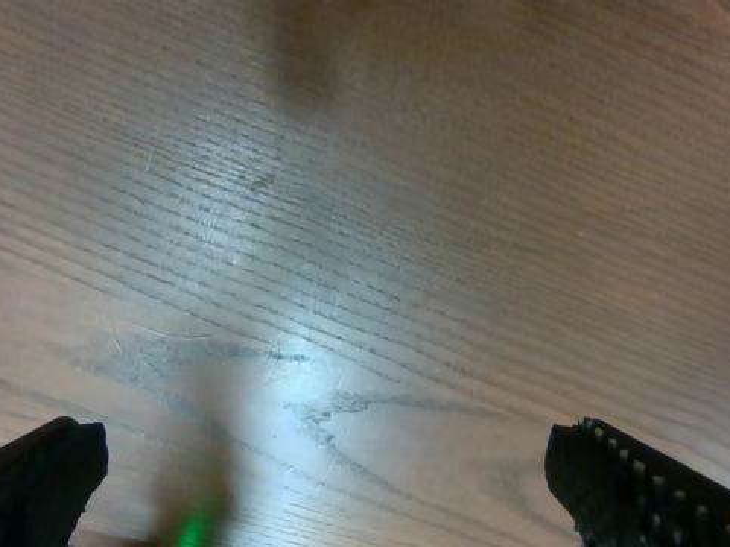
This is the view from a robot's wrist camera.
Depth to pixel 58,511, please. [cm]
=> 8.4 centimetres
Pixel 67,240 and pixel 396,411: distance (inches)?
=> 6.7 inches
